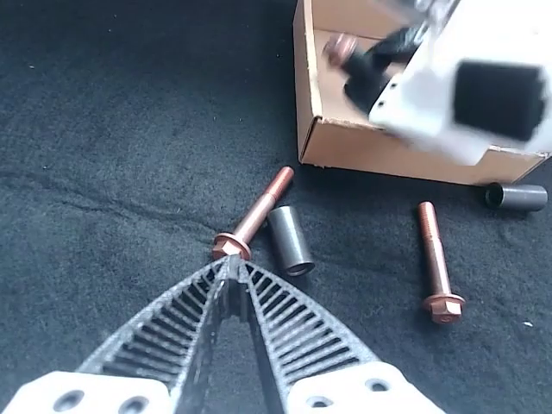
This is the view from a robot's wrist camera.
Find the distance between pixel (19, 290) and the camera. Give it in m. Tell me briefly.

Looks like 0.191 m.

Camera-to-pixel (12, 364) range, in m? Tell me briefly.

Depth: 0.170 m.

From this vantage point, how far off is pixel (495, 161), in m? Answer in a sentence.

I'd estimate 0.258 m.

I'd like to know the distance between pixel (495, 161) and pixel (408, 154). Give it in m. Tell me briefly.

Close to 0.057 m.

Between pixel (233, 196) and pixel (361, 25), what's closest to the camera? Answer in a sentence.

Pixel (233, 196) is in front.

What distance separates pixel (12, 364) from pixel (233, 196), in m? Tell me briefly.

Estimated: 0.139 m.

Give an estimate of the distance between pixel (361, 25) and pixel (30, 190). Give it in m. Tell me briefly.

Somewhere around 0.333 m.

